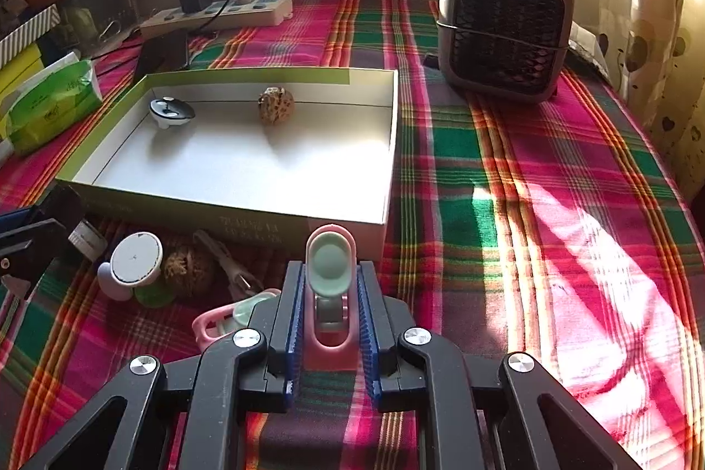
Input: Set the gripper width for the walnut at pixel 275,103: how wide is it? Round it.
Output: Somewhere near 3 centimeters.
